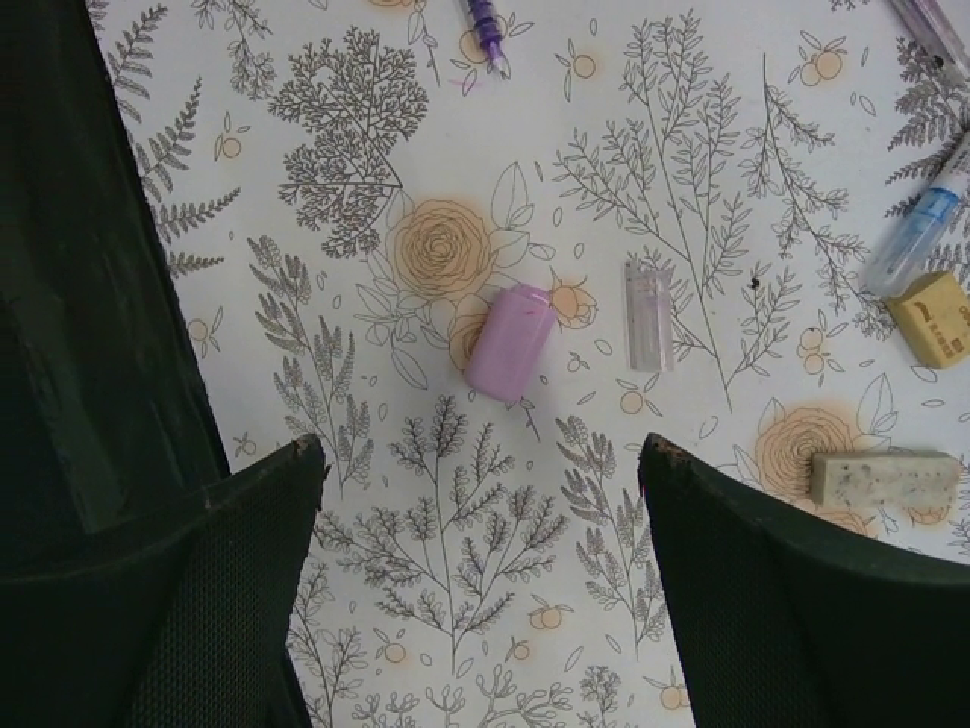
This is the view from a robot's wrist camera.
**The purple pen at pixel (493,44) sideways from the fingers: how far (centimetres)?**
Right 0.4 cm.

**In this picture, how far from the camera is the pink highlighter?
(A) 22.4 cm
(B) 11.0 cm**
(A)

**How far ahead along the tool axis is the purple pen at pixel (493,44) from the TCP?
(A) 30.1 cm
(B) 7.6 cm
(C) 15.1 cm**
(C)

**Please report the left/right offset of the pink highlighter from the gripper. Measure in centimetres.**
Right 0.7 cm.

